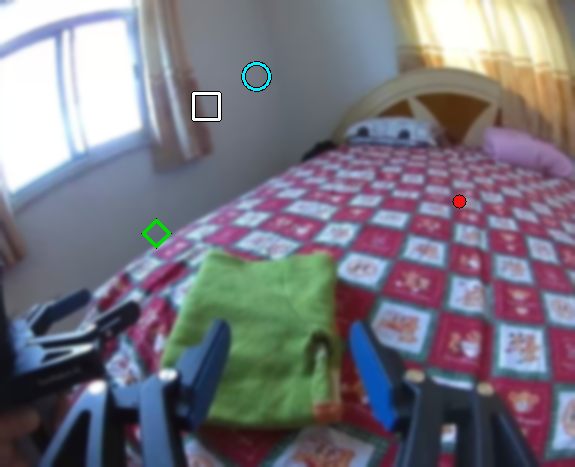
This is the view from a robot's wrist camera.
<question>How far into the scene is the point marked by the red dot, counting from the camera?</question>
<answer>It's 0.60 meters away.</answer>
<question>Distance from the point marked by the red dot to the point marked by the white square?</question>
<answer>Just about 1.61 meters.</answer>
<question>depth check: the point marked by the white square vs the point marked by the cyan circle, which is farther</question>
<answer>It's the point marked by the cyan circle.</answer>
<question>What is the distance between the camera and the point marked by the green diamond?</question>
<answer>The depth is 1.41 meters.</answer>
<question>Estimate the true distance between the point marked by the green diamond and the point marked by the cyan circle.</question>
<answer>About 1.49 meters.</answer>
